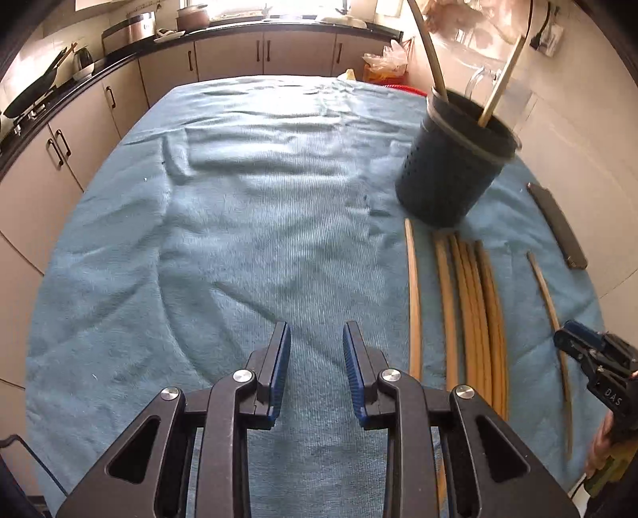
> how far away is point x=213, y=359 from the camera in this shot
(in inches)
It's about 4.9 inches away.
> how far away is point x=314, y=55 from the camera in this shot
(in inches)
It's about 36.9 inches away.
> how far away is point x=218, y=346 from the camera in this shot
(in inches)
It's about 5.0 inches away.
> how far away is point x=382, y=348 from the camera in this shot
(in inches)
It's about 5.5 inches away.
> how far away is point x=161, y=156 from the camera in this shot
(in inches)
It's about 8.2 inches away.
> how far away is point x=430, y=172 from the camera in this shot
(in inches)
It's about 6.4 inches away.
